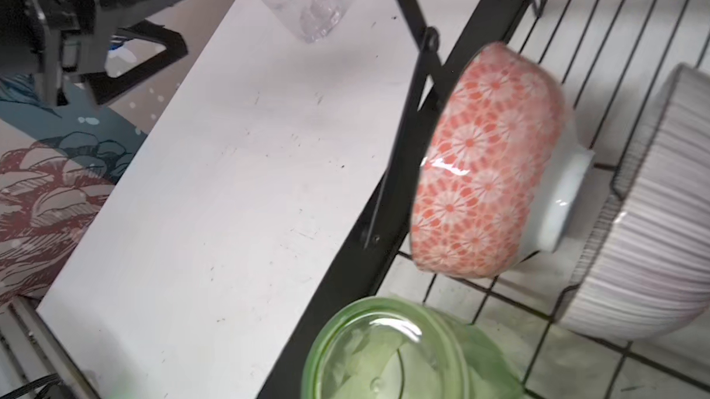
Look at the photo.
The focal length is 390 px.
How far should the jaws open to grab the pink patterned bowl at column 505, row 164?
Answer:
0.066 m
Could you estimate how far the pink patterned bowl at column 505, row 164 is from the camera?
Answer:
0.159 m
